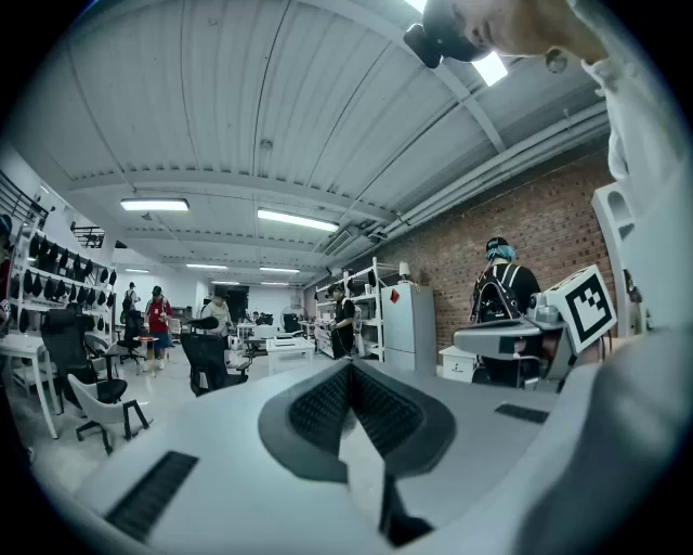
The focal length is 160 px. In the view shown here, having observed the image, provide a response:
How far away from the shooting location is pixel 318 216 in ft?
9.173

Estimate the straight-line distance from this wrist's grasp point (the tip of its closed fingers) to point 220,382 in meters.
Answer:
1.825

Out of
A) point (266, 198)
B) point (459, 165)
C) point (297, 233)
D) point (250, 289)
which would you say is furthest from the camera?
point (250, 289)

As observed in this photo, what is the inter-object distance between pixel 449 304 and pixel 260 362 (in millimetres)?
4021

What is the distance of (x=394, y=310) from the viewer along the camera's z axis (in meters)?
2.057

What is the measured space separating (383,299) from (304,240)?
2.473 m

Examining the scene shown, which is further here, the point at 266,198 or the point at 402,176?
the point at 266,198

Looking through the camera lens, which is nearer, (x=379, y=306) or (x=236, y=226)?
(x=379, y=306)

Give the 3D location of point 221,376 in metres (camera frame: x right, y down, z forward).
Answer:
(-1.158, 0.912, 1.161)

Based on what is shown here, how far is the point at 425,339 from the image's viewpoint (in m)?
1.865

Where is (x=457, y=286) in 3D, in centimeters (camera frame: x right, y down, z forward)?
(145.3, 10.1, 187.5)

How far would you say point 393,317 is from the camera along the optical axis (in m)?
2.061

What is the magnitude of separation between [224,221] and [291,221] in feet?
5.330

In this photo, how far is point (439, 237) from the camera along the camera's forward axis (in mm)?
2144

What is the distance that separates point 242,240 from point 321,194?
2338 millimetres

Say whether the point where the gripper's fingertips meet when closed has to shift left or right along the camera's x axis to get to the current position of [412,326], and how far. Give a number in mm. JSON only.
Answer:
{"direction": "right", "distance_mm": 770}

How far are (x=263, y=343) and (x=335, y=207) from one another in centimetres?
286.2

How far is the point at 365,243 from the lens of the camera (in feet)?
10.909

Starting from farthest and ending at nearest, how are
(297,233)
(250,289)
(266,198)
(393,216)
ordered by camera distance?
(250,289), (297,233), (393,216), (266,198)

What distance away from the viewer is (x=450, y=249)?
6.474 ft

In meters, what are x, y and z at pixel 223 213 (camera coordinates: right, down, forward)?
(-2.172, -1.175, 2.381)

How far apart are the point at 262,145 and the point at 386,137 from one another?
1.306m

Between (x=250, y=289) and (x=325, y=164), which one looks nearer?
(x=325, y=164)

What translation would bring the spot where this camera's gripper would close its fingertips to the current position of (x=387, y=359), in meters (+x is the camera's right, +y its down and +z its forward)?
(0.566, 1.067, 1.984)

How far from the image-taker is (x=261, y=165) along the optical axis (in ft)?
5.240

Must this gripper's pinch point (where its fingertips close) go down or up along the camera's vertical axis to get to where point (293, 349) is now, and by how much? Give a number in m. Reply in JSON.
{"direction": "down", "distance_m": 0.818}

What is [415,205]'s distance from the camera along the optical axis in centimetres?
251.9
